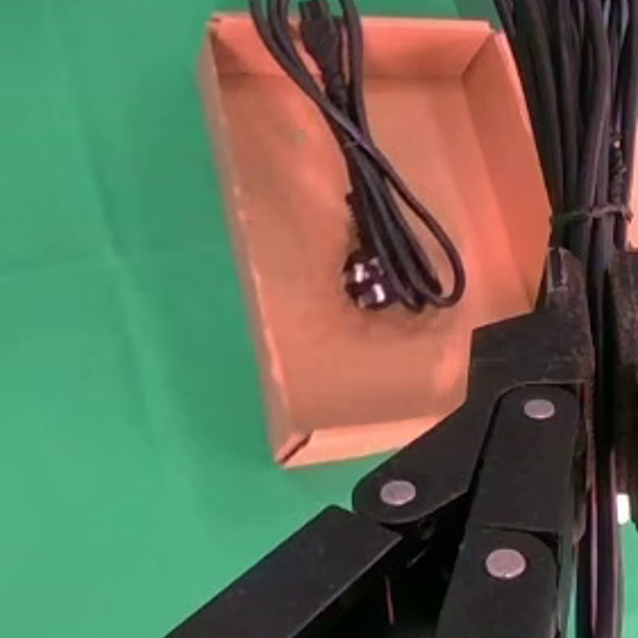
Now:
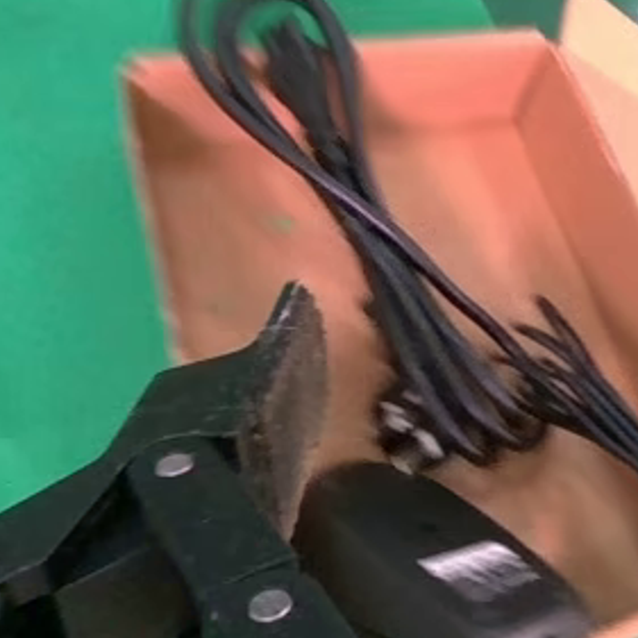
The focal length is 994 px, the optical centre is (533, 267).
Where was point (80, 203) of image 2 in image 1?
[161, 103]
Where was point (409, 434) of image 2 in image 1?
[366, 284]
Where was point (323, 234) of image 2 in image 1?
[322, 145]
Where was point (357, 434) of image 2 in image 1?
[335, 283]
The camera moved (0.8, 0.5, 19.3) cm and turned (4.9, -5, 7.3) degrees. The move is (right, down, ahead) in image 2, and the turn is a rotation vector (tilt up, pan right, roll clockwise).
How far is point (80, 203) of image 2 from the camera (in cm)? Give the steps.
Match in image 1: (161, 103)
Lens distortion: small
Without the rotation = (161, 103) rotated by (-4.9, 5, -7.3) degrees = (248, 234)
Disparity in x = 248 − 80 = 168 px
Pixels from centre = 248 − 533 = -285 px
Depth = (focal length × move right − pixels from centre × move ahead) / disparity = (994 × 0.8 − (-285) × 19.3) / 168 = (795.2 − (-5500.5)) / 168 = 6295.7 / 168 = 37.5 cm
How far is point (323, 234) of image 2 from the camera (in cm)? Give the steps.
Match in image 1: (322, 145)
Lens distortion: small
Without the rotation = (322, 145) rotated by (-4.9, 5, -7.3) degrees = (404, 253)
Disparity in x = 404 − 323 = 81 px
Pixels from centre = 404 − 533 = -129 px
Depth = (focal length × move right − pixels from centre × move ahead) / disparity = (994 × 0.8 − (-129) × 19.3) / 81 = (795.2 − (-2489.7)) / 81 = 3284.9 / 81 = 40.6 cm
